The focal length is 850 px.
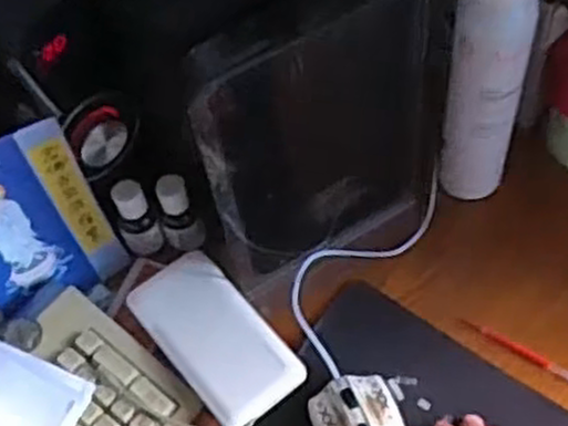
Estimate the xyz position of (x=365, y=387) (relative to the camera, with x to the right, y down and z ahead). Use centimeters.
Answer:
(6.1, 13.1, 62.9)

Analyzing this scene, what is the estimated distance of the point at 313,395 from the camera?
25.16 inches

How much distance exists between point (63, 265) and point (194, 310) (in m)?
0.13

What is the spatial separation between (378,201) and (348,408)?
0.18 metres

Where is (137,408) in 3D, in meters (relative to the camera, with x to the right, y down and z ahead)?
(-0.109, 0.147, 0.636)

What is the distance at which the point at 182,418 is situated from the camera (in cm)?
64.3

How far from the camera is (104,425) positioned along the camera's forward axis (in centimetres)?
63.0

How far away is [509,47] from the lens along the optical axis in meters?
0.60

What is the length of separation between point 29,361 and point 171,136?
20.0cm

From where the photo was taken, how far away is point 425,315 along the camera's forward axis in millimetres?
687

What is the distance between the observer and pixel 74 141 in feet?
2.02

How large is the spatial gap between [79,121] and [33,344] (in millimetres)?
178

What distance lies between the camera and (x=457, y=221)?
2.417ft

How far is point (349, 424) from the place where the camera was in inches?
23.87

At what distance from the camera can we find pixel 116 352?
25.90 inches

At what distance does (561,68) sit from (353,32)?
0.564 ft

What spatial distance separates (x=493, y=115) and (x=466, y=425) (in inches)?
9.25

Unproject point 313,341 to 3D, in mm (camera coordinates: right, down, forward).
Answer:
(24, 102, 672)
